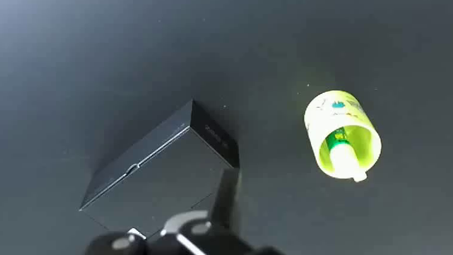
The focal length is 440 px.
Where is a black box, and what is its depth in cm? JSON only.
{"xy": [158, 180], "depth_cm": 58.2}
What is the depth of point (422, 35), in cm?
60.6
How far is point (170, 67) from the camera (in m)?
0.583
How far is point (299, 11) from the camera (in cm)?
56.6
